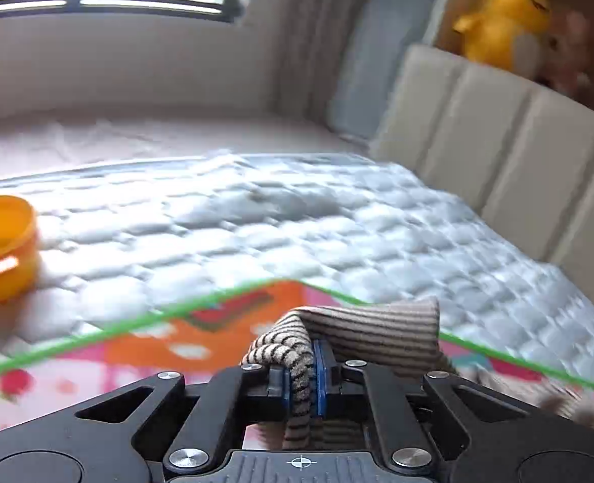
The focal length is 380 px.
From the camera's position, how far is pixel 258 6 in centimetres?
133.0

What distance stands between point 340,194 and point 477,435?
596 mm

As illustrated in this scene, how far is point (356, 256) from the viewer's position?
50.3 cm

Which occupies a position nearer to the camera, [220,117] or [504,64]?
[504,64]

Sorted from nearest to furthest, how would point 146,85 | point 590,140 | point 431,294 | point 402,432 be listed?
point 402,432, point 431,294, point 590,140, point 146,85

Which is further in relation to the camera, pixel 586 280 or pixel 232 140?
pixel 232 140

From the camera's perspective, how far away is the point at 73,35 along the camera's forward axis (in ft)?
3.319

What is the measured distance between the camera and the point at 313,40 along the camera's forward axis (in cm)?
146.2

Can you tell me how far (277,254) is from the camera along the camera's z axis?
464 mm

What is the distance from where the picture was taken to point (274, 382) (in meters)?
0.104

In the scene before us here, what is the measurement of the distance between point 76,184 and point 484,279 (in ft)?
2.104

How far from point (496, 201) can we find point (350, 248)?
423 mm

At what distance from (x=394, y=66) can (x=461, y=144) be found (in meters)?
0.845

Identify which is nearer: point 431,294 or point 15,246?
point 15,246

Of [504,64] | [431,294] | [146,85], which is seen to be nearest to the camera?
[431,294]

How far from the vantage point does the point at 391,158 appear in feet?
3.088

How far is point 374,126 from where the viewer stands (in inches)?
61.02

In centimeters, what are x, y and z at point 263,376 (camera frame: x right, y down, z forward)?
(-1.0, 3.9, 10.6)

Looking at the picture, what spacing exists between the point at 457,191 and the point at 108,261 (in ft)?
2.367

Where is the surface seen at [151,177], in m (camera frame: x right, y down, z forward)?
(-0.227, -0.100, 0.556)

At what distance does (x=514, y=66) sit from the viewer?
805 mm

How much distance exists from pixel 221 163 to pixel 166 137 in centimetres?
53.8

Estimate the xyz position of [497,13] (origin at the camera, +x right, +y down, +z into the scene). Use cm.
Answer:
(53.9, -62.5, 78.7)
